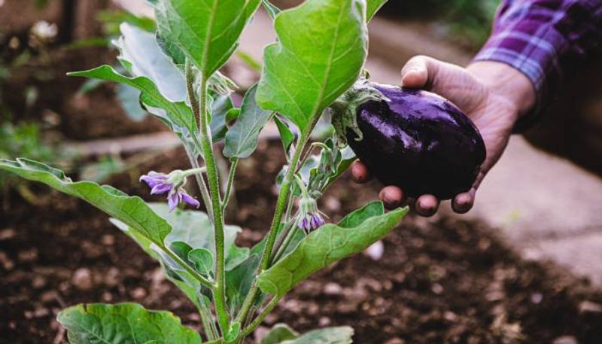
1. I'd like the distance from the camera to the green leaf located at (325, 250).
90.2 cm
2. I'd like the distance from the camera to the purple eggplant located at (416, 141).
98.9 cm
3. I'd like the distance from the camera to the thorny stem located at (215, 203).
94.0 cm
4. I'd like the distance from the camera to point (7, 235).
145.2 cm
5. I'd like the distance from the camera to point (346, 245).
89.2 cm
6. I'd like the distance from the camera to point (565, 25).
144.8 cm
